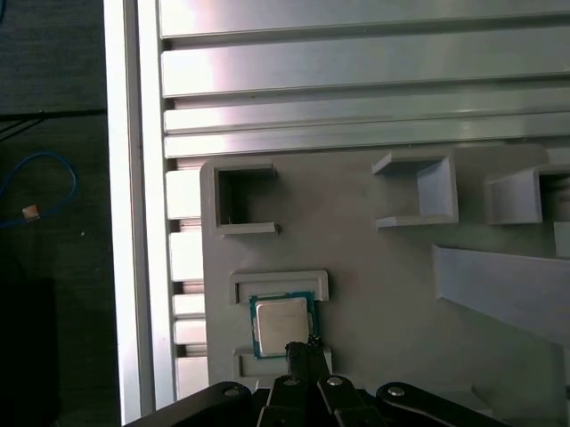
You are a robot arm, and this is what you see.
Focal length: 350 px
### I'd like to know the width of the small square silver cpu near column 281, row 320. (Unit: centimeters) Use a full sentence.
From the image, the width of the small square silver cpu near column 281, row 320 is estimated at 3.4 centimeters.

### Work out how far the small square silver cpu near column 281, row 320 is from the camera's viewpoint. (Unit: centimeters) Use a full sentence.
From the lens, the small square silver cpu near column 281, row 320 is about 20.3 centimeters away.

